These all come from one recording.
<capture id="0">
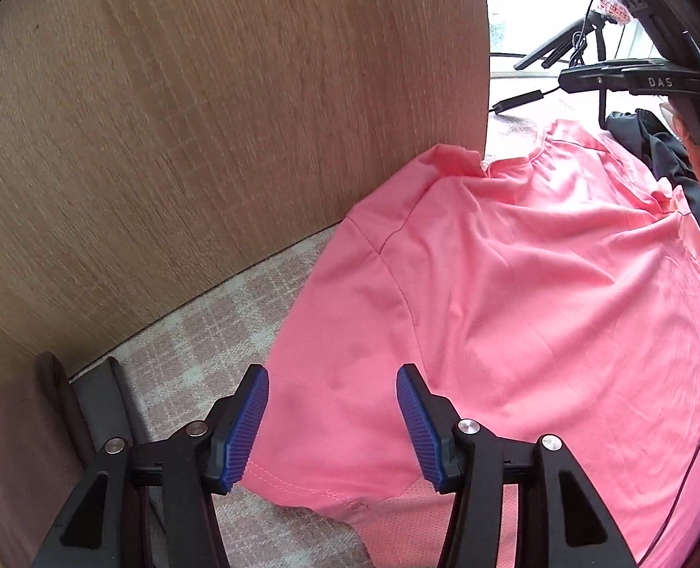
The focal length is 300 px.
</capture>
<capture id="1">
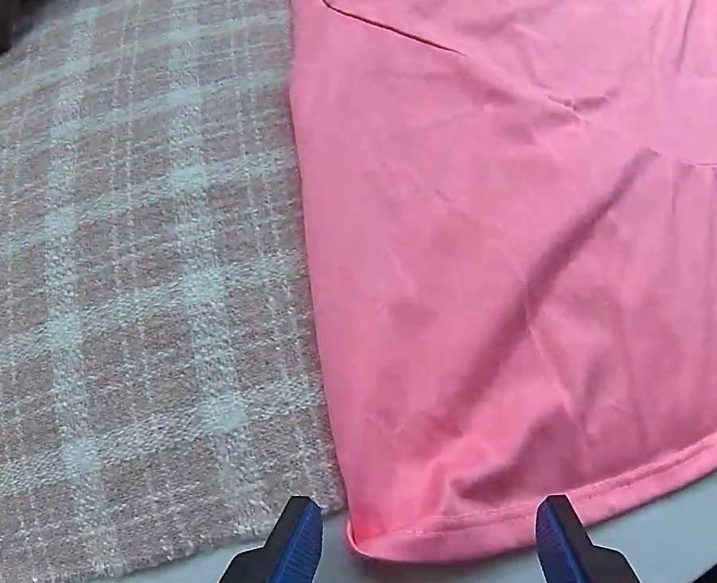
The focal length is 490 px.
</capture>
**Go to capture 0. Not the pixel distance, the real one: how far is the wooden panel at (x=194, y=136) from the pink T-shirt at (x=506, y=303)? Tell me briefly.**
The distance from the wooden panel at (x=194, y=136) to the pink T-shirt at (x=506, y=303) is 0.208 m.

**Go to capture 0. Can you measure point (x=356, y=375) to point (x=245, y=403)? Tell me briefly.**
Taking depth into account, point (x=356, y=375) and point (x=245, y=403) are 0.079 m apart.

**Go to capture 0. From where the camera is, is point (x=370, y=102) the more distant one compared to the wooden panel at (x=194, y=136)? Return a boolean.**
true

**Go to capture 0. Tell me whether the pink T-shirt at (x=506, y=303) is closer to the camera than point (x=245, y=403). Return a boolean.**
false

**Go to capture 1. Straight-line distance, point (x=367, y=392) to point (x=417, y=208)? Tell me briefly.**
The distance of point (x=367, y=392) from point (x=417, y=208) is about 0.067 m.

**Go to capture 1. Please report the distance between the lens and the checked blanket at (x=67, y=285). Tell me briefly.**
The checked blanket at (x=67, y=285) has a depth from the camera of 0.151 m.

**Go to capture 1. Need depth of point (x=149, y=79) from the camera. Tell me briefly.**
Relative to the camera, point (x=149, y=79) sits at a depth of 0.184 m.

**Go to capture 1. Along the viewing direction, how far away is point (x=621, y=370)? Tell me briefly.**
The distance between the lens and point (x=621, y=370) is 0.160 m.

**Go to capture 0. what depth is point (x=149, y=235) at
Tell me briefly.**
Point (x=149, y=235) has a depth from the camera of 0.145 m.

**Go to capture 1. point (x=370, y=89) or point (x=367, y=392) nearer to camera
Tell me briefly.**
Between point (x=370, y=89) and point (x=367, y=392), the one that comes first in depth is point (x=367, y=392).

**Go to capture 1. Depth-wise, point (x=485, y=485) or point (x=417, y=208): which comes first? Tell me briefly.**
From the camera's viewpoint, the closer of point (x=485, y=485) and point (x=417, y=208) is point (x=485, y=485).

